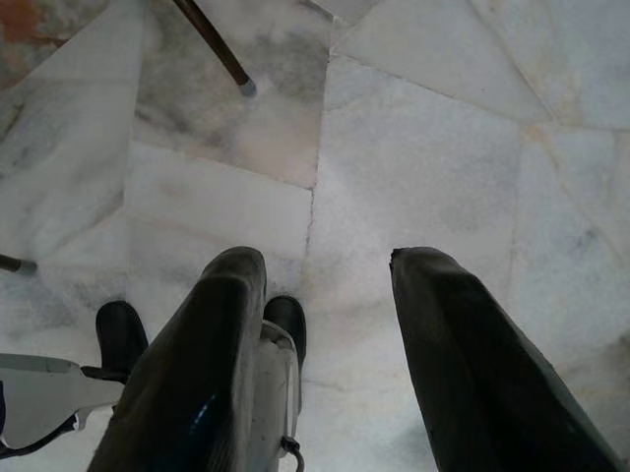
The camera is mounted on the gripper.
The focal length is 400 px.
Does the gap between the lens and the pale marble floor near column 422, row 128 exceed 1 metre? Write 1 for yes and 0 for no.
0
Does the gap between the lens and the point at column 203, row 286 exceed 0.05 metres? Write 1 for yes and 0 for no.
1
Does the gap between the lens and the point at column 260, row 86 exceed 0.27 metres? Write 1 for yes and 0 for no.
1
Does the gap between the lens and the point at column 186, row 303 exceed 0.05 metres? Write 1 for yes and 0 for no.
1
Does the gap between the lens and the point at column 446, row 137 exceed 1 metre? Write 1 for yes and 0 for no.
0
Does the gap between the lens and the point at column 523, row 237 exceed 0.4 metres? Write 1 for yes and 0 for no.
1
